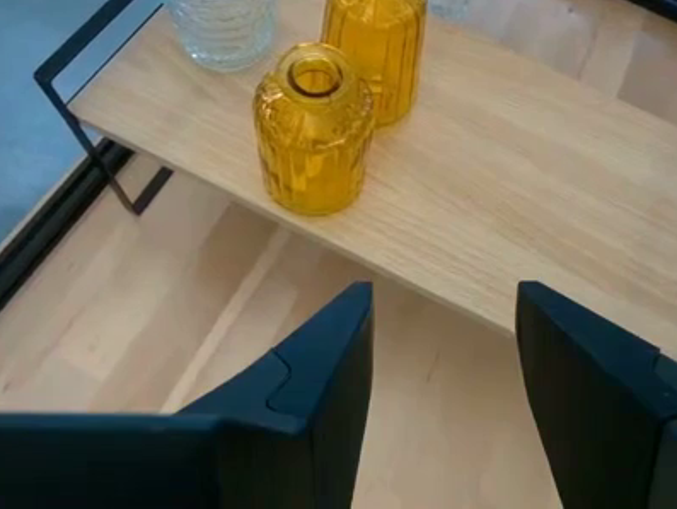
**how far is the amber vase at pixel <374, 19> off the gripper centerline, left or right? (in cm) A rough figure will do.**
left 2 cm

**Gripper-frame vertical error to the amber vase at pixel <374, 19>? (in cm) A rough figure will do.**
up 5 cm

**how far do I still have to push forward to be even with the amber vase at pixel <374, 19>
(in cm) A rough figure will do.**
21 cm

